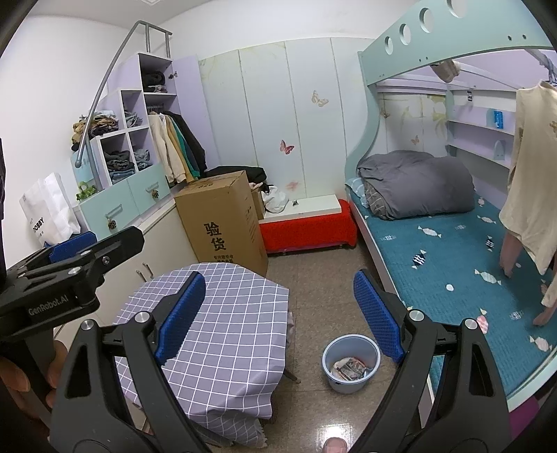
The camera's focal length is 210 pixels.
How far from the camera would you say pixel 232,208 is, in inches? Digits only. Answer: 51.2
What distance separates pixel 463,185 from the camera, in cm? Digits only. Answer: 107.1
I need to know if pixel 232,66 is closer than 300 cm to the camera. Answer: Yes.
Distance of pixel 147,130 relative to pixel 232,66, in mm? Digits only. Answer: 914
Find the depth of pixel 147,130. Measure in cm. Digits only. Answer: 122.2
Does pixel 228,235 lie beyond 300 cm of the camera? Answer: No.
